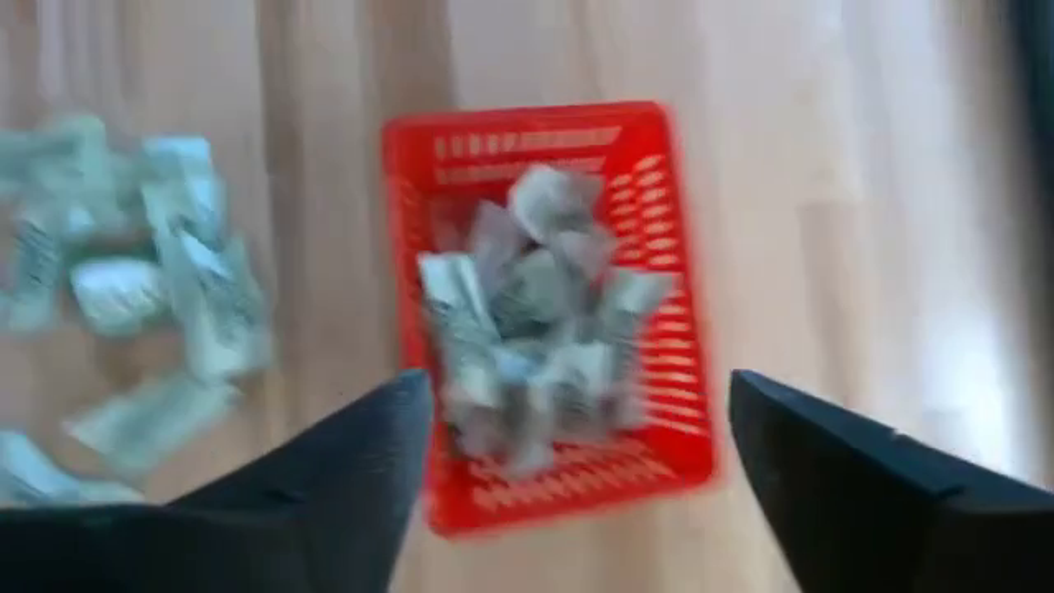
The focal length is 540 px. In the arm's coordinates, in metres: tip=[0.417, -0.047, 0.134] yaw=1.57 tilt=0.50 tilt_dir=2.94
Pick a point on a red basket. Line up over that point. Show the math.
Red basket: pixel (458, 155)
Going straight down, the gripper lands at: (529, 378)
Error right in the picture ≈ -0.031 m
Error up in the picture ≈ 0.092 m
Picture right, in the arm's axes = (cos(yaw), sin(yaw)) = (cos(1.57), sin(1.57)) = (0.001, 1.000)
Picture up, in the arm's axes = (-sin(yaw), cos(yaw)) = (-1.000, 0.001)
Move = error right · picture right + error up · picture up = -0.031 · (0.001, 1.000) + 0.092 · (-1.000, 0.001) = (-0.092, -0.031) m
Target = tip + move = (0.417, -0.047) + (-0.092, -0.031) = (0.325, -0.078) m
Length of the move = √((-0.092)² + (-0.031)²) = 0.097 m
Lined up already (within 0.02 m)? 0.097 ≥ 0.02, so no
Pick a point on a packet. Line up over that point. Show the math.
Packet: pixel (144, 422)
Going straight down, the gripper lands at: (529, 378)
Error right in the picture ≈ -0.158 m
Error up in the picture ≈ -0.019 m
Picture right, in the arm's axes = (cos(yaw), sin(yaw)) = (cos(1.57), sin(1.57)) = (0.001, 1.000)
Picture up, in the arm's axes = (-sin(yaw), cos(yaw)) = (-1.000, 0.001)
Move = error right · picture right + error up · picture up = -0.158 · (0.001, 1.000) + (-0.019) · (-1.000, 0.001) = (0.019, -0.158) m
Target = tip + move = (0.417, -0.047) + (0.019, -0.158) = (0.436, -0.205) m
Length of the move = √(0.019² + (-0.158)²) = 0.159 m
Lined up already (within 0.02 m)? 0.159 ≥ 0.02, so no
